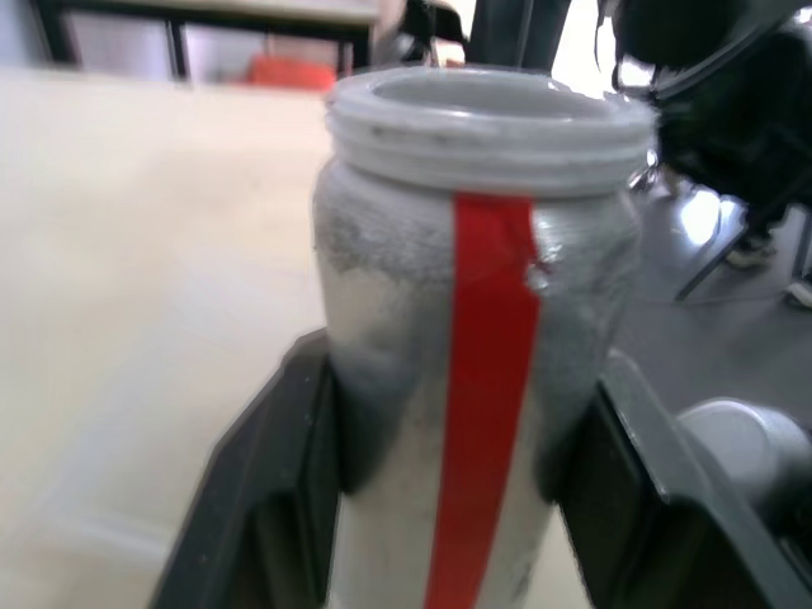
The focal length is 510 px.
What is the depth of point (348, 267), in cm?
6.3
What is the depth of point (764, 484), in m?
0.341
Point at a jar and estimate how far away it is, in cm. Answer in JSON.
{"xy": [477, 231], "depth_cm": 5.7}
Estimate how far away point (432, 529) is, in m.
0.074
